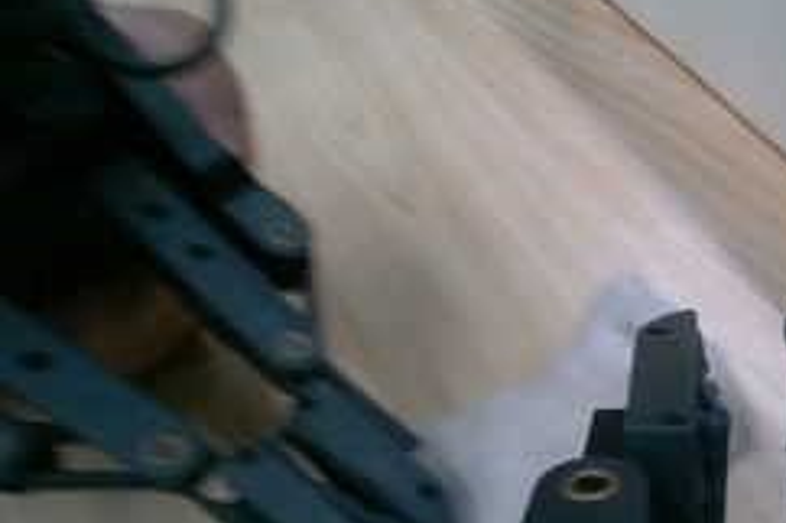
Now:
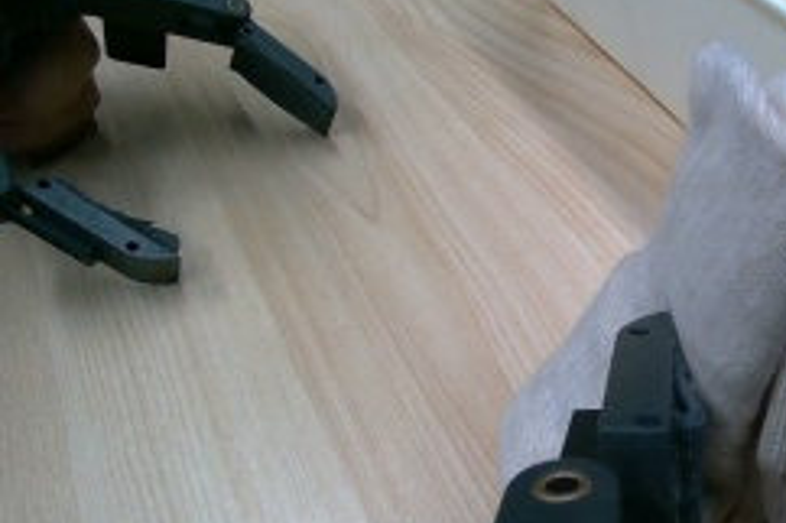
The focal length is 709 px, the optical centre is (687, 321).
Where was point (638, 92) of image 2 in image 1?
[684, 77]
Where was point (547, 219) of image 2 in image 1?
[597, 211]
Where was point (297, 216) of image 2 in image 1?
[325, 204]
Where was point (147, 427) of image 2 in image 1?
hidden
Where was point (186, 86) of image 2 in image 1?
hidden
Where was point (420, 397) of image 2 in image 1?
[473, 405]
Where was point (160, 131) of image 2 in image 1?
hidden
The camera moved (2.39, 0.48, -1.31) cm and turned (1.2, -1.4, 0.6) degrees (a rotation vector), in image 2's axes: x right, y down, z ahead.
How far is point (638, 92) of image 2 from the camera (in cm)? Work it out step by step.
In image 1: (684, 77)
Lens distortion: small
Without the rotation = (684, 77) rotated by (-1.2, 1.4, -0.6) degrees = (699, 93)
Parallax in x = 699 − 638 = 61 px
Pixels from centre = 699 − 687 = 12 px
Depth = (focal length × move right − pixels from centre × move ahead) / parallax = (709 × 2.39 − 12 × (-1.31)) / 61 = (1694.51 − (-15.72)) / 61 = 1710.23 / 61 = 28.0 cm
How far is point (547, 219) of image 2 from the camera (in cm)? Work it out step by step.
In image 1: (597, 211)
Lens distortion: small
Without the rotation = (597, 211) rotated by (-1.2, 1.4, -0.6) degrees = (614, 227)
Parallax in x = 614 − 547 = 67 px
Pixels from centre = 614 − 687 = -73 px
Depth = (focal length × move right − pixels from centre × move ahead) / parallax = (709 × 2.39 − (-73) × (-1.31)) / 67 = (1694.51 − 95.63) / 67 = 1598.88 / 67 = 23.9 cm
